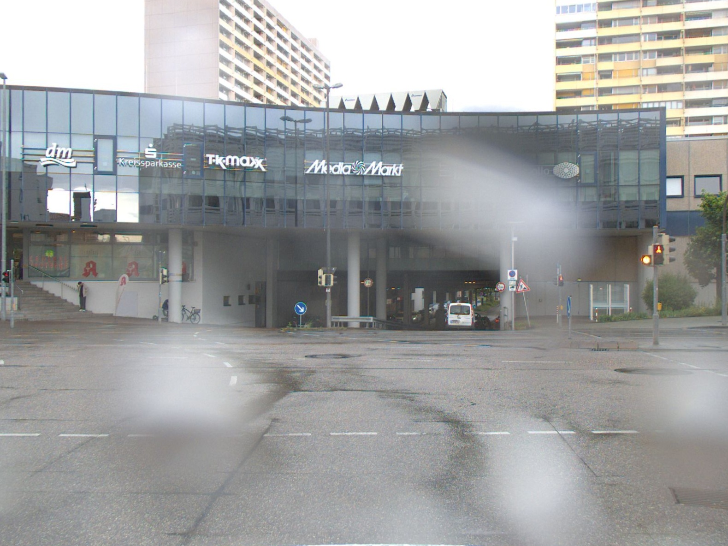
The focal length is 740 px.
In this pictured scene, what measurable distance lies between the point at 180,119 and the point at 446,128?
1607 cm

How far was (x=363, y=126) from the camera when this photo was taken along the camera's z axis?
45.5m

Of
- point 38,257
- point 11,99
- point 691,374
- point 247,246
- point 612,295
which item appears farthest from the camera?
point 247,246

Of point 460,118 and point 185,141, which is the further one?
point 460,118

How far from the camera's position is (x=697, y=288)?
51207 millimetres

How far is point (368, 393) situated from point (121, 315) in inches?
1498

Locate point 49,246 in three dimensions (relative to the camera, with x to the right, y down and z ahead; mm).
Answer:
(-19155, -1519, 45099)

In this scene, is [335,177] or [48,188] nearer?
[48,188]

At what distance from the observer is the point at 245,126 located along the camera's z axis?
43903 mm

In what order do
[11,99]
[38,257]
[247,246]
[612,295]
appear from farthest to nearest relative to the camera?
[247,246]
[612,295]
[38,257]
[11,99]

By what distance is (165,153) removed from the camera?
1638 inches

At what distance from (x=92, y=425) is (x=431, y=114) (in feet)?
131

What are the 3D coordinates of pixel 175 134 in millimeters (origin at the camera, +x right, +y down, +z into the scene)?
(-10693, -7501, 42097)

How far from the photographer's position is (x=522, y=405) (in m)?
9.73

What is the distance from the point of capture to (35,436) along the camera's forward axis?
7.60 metres

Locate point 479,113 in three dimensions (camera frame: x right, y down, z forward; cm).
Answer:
(717, -946, 4631)

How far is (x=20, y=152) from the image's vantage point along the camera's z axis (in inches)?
1572

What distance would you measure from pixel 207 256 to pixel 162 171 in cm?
792

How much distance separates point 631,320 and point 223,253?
26538mm

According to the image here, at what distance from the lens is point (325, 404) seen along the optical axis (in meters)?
9.99

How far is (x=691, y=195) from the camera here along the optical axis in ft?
168

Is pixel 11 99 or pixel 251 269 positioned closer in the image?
pixel 11 99

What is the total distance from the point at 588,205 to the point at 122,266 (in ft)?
95.0
